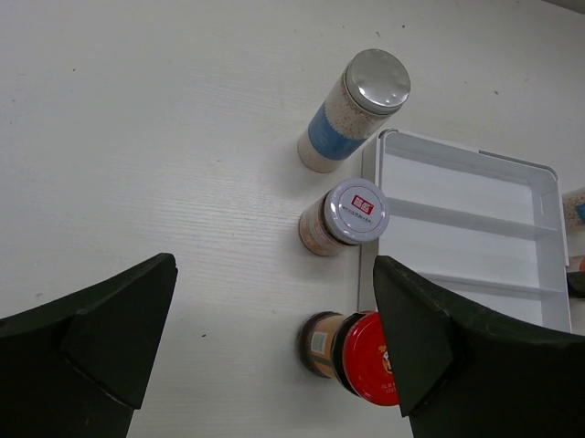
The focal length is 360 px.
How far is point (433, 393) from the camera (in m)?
0.09
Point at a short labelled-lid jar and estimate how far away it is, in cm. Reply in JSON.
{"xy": [348, 218], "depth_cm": 32.3}
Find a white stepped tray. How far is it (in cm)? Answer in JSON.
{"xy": [476, 225], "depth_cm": 46.6}
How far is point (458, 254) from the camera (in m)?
0.45
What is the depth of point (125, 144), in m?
0.38
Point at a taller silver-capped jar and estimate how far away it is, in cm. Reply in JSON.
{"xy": [372, 88], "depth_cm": 29.5}
